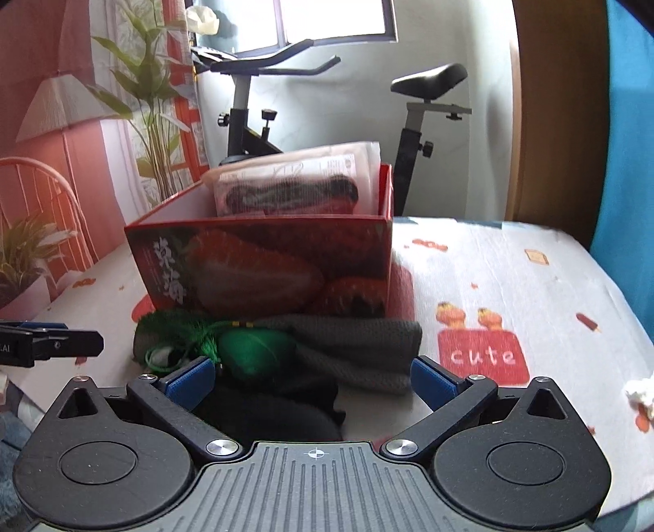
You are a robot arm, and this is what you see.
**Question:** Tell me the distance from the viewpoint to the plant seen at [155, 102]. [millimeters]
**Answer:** 625 mm

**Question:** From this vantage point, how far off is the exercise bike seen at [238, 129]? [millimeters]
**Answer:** 932 mm

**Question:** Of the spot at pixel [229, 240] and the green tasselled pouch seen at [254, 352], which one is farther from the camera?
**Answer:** The spot at pixel [229, 240]

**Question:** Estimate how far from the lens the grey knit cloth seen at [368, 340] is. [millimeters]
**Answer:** 254 mm

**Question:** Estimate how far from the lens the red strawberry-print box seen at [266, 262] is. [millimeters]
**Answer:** 283 mm

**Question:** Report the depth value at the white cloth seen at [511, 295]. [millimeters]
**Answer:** 329 mm

